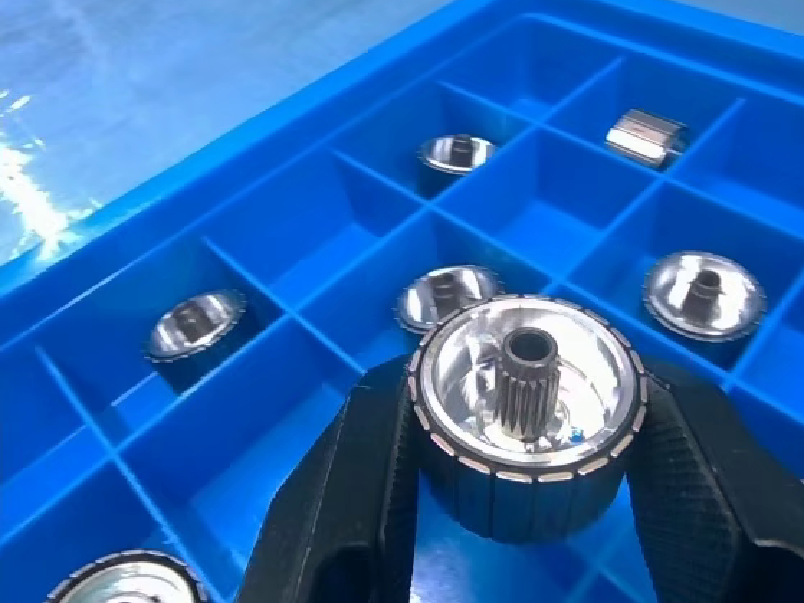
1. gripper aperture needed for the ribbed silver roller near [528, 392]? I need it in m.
0.032 m
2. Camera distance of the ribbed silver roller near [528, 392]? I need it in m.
0.077 m
